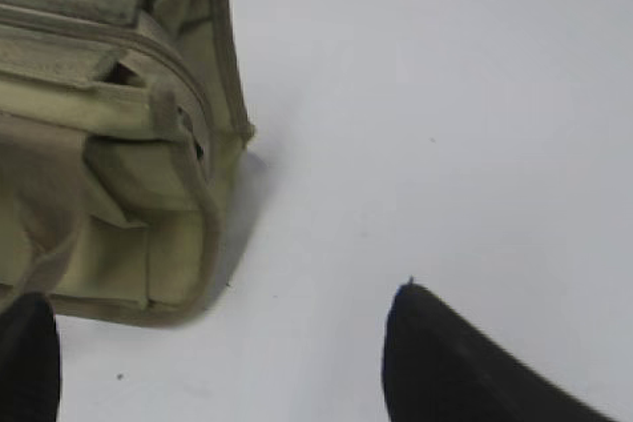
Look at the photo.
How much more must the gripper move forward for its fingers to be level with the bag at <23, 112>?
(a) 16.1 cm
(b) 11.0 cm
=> a
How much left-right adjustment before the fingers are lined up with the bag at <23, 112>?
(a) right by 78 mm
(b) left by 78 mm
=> b
